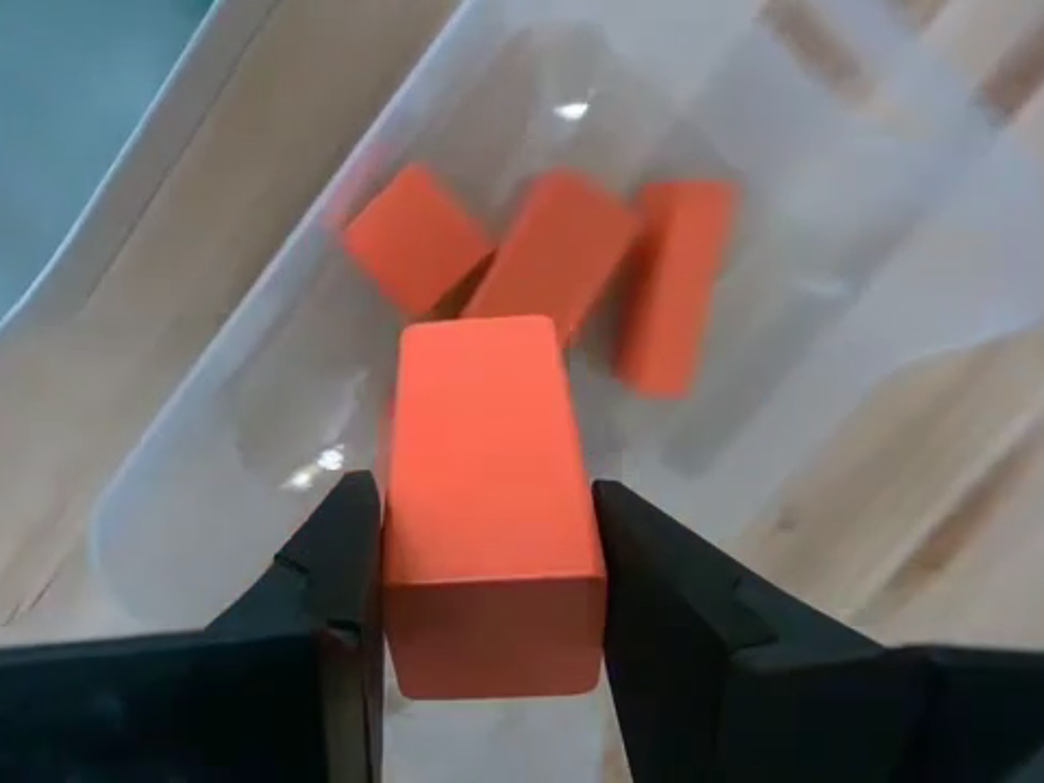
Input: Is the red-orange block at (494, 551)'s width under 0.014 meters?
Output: nope
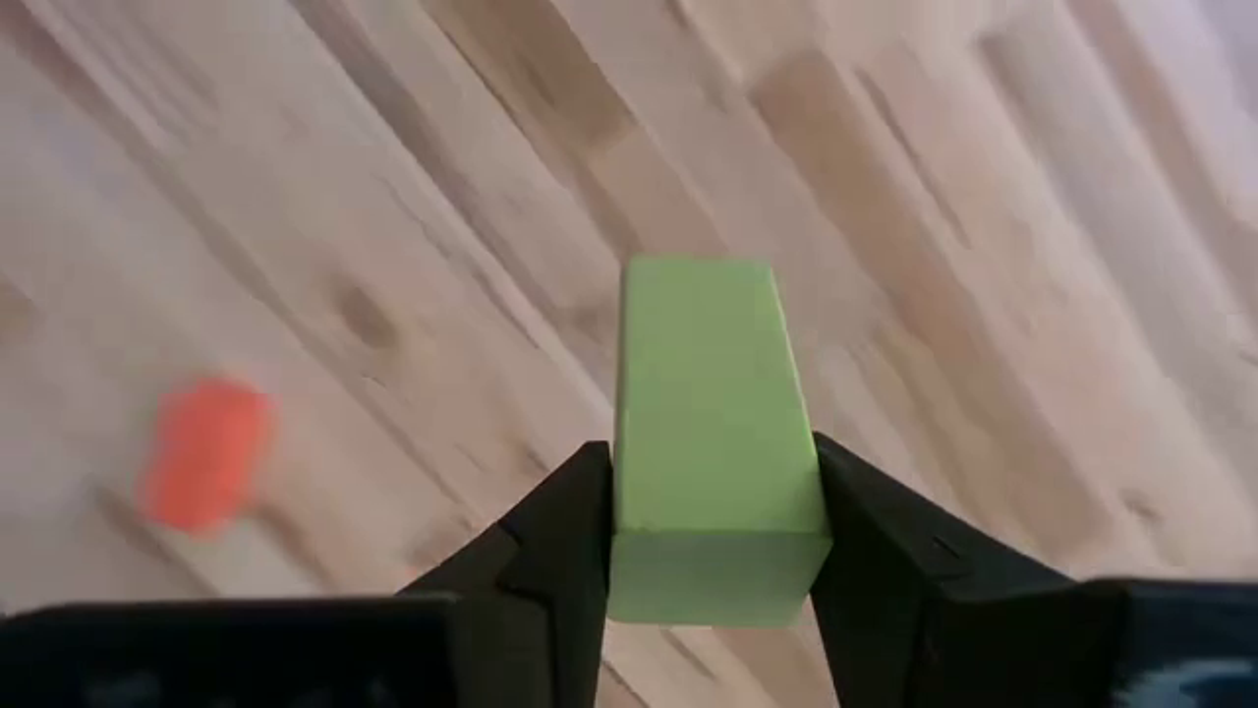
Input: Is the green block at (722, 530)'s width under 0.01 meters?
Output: nope
